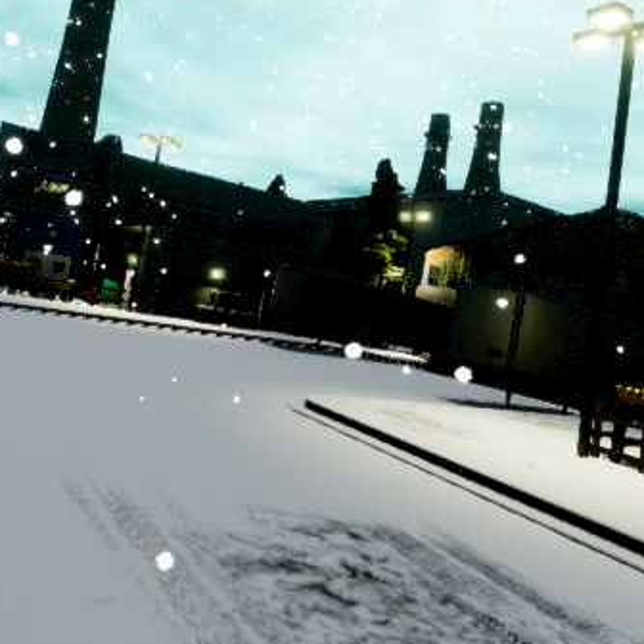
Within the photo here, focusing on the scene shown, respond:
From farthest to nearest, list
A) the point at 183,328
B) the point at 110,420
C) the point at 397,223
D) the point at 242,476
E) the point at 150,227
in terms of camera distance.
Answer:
the point at 397,223, the point at 150,227, the point at 183,328, the point at 110,420, the point at 242,476

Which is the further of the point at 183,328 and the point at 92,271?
the point at 92,271

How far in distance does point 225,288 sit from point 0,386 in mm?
25676

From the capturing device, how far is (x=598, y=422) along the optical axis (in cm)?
1516

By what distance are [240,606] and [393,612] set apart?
4.70 ft

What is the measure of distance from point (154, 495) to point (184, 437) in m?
2.89

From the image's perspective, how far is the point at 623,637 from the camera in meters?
6.74

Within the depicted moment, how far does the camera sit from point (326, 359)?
98.5ft

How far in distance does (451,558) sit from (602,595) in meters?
1.58

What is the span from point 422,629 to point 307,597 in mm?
984

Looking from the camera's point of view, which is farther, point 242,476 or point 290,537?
point 242,476

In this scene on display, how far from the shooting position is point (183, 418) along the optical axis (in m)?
11.7

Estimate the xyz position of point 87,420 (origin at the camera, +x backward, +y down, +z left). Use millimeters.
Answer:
(-10078, 1613, 3952)

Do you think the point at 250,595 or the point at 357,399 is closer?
the point at 250,595

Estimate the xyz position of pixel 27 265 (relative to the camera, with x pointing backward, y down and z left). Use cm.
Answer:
(-3011, -291, 1547)

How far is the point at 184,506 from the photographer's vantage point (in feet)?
24.0

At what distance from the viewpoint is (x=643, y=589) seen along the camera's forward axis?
26.9 feet

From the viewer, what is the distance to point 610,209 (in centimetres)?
1464

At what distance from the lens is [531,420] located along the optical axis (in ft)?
64.7

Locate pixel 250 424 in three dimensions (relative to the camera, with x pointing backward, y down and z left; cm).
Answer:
(-1243, 195, 151)

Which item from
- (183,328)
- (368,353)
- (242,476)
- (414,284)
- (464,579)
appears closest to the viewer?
(464,579)

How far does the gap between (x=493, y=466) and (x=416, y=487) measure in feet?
7.01

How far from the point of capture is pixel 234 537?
682 cm
